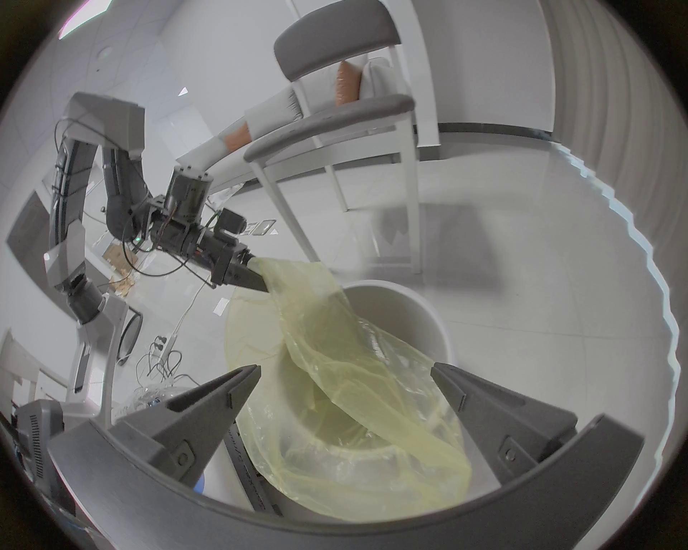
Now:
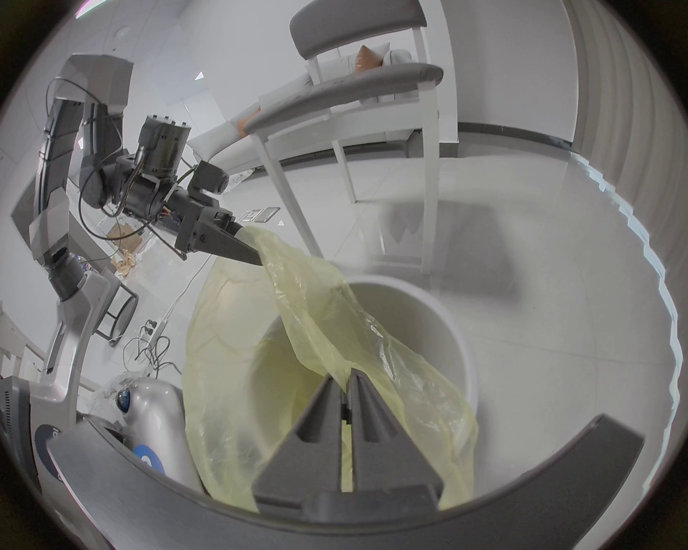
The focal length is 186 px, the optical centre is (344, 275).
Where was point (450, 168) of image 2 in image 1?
[433, 170]
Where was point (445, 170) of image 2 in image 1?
[429, 173]
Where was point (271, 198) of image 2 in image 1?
[265, 210]
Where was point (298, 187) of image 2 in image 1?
[292, 200]
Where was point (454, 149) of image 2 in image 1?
[436, 151]
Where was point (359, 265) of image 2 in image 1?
[355, 269]
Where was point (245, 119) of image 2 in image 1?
[233, 133]
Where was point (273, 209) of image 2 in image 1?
[269, 222]
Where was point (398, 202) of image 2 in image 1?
[387, 208]
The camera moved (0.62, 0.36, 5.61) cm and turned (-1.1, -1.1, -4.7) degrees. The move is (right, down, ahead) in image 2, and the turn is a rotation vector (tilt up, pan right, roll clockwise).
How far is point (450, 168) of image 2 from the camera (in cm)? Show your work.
In image 1: (433, 170)
Lens distortion: too large to triangulate
Depth by eye ≈ 81.2 cm
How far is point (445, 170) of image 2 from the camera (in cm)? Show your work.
In image 1: (429, 173)
Lens distortion: too large to triangulate
Depth by eye ≈ 80.3 cm
